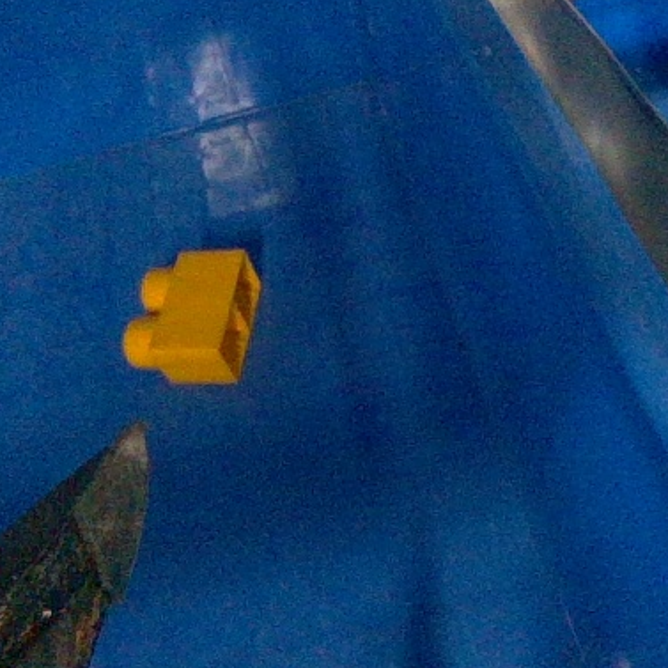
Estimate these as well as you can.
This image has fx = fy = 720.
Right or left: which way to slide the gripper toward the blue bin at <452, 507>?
right
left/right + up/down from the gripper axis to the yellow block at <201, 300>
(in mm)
left: 93 mm and down: 110 mm
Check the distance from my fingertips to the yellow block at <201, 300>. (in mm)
278 mm
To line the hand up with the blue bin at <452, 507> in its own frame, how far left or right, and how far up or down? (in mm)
right: 26 mm and down: 161 mm
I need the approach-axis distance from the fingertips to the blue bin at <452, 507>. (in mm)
148 mm
